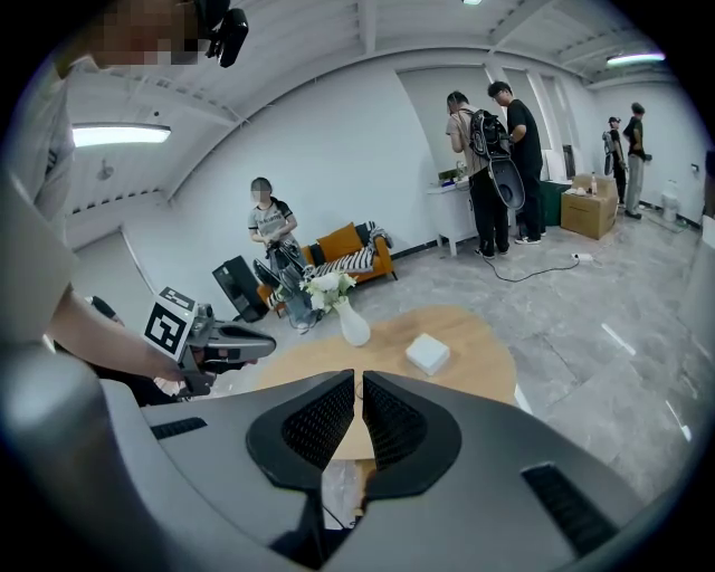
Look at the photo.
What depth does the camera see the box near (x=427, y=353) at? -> Its depth is about 17.5in.
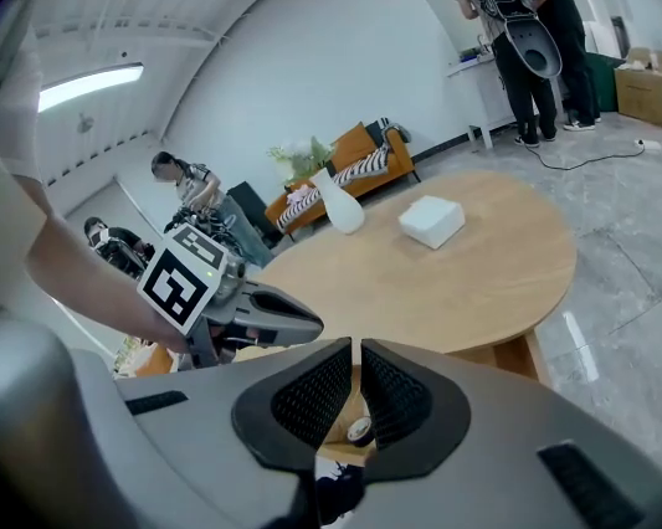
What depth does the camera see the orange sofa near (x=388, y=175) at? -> Its depth is about 58.4in.
